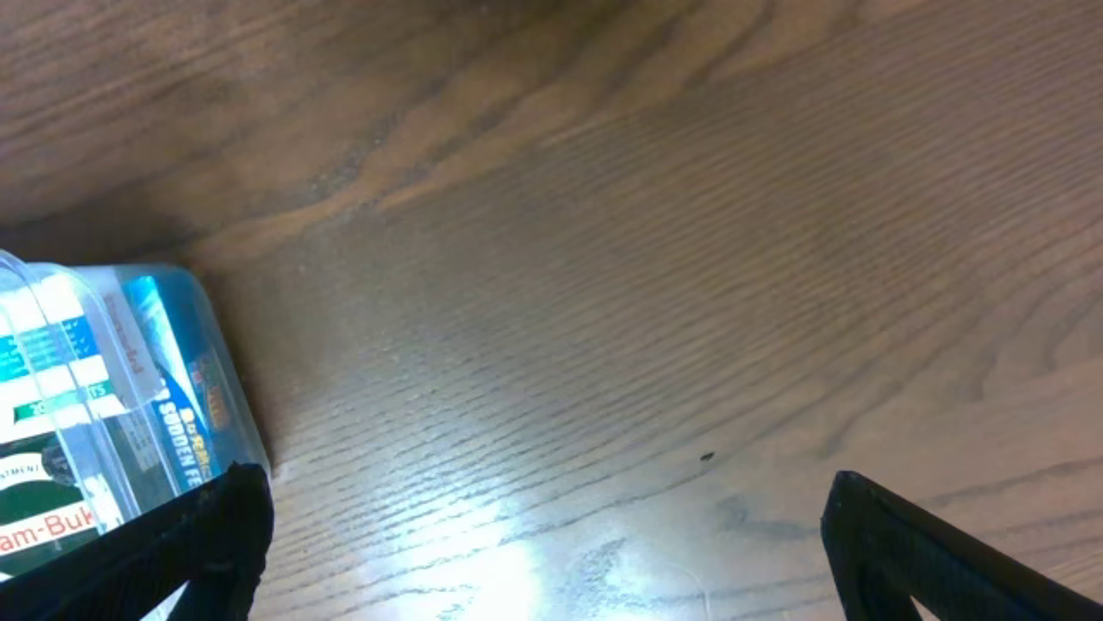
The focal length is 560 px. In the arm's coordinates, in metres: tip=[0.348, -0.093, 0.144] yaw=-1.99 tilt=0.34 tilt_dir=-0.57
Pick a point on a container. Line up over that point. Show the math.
Container: pixel (128, 425)
Going straight down, the gripper lands at: (529, 352)
Gap right in the image ≈ -0.143 m
Gap up in the image ≈ -0.016 m
Image right, in the arm's axes = (cos(yaw), sin(yaw)) = (cos(-1.99), sin(-1.99)) = (-0.407, -0.913)
Image up, in the arm's axes = (-sin(yaw), cos(yaw)) = (0.913, -0.407)
Move = gap right × image right + gap up × image up = -0.143 × (-0.407, -0.913) + (-0.016) × (0.913, -0.407) = (0.044, 0.137) m
Goal = tip + move = (0.348, -0.093) + (0.044, 0.137) = (0.392, 0.044) m
Distance to move = √(0.044² + 0.137²) = 0.144 m
Lined up already (within 0.02 m)? 0.144 ≥ 0.02, so no
